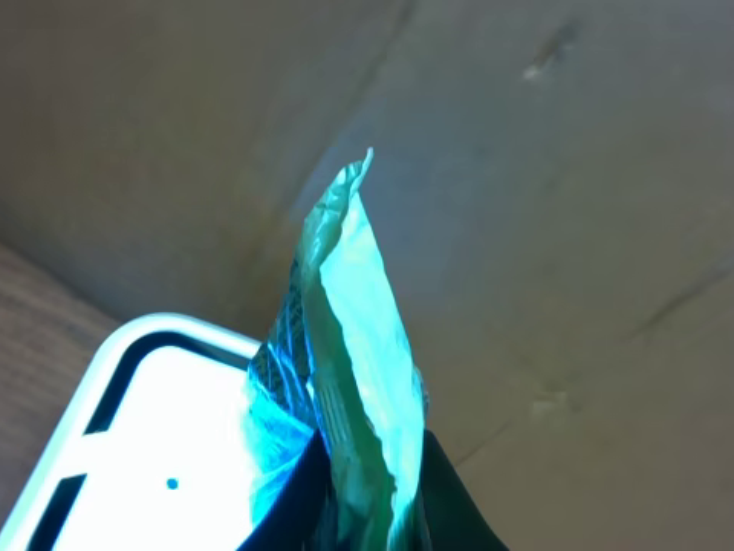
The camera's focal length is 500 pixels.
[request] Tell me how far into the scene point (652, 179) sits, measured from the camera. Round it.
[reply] Approx. 17 centimeters.
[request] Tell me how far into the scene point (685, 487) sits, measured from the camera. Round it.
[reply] Approx. 23 centimeters.
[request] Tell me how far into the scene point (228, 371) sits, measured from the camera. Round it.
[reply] Approx. 18 centimeters.
